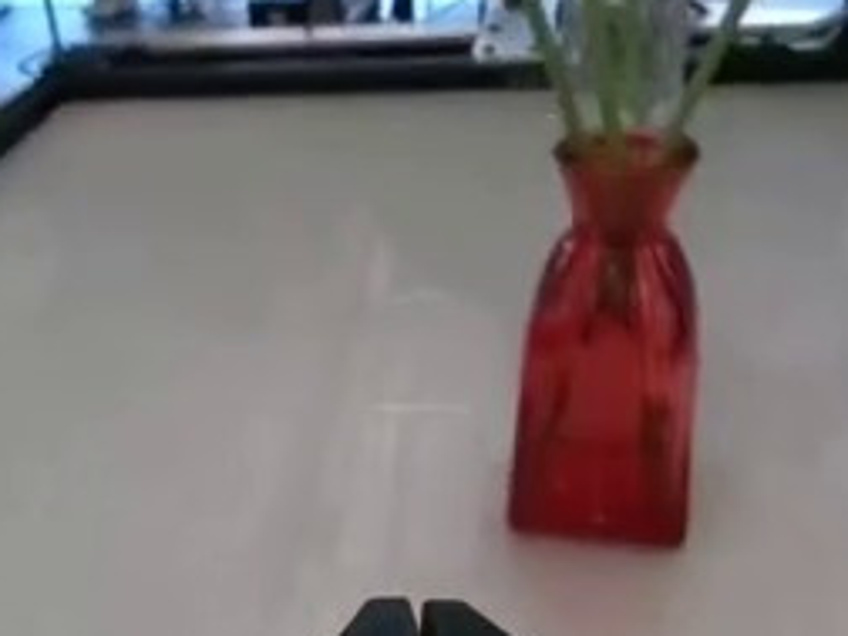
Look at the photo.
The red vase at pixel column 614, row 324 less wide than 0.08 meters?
Yes
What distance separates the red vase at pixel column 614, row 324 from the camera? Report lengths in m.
About 0.293 meters
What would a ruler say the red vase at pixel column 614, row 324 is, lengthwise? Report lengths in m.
About 0.109 meters
